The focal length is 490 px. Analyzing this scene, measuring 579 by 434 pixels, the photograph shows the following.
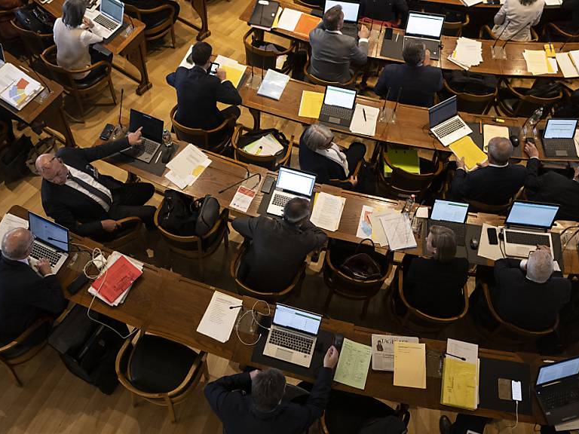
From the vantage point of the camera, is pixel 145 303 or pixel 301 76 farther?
pixel 301 76

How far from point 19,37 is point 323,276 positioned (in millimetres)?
5481

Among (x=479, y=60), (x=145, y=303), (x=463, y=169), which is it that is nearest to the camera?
(x=145, y=303)

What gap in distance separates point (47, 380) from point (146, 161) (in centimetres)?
215

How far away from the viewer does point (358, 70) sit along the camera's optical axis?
629 cm

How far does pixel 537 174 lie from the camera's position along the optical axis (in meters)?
5.17

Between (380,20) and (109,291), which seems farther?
(380,20)

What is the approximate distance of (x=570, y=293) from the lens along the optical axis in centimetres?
414

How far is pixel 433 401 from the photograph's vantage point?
355 cm

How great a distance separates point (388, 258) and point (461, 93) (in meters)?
2.41

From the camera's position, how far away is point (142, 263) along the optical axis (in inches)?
158

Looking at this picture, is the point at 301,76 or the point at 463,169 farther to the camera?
the point at 301,76

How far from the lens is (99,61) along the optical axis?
5844mm

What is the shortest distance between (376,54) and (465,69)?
1050mm

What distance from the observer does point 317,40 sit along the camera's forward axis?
18.3 feet

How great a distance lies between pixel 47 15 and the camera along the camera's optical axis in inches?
244

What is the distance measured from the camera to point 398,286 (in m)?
4.21

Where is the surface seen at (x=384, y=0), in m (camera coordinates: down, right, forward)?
(-2.76, 1.21, 6.24)

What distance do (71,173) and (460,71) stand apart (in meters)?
4.54

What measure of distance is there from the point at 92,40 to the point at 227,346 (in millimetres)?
3902

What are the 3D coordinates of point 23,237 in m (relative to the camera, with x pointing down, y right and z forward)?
(0.15, -1.91, 3.49)

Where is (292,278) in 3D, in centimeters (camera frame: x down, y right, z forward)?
(52, 3, 417)

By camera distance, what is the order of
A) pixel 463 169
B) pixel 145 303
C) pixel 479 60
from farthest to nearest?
pixel 479 60
pixel 463 169
pixel 145 303
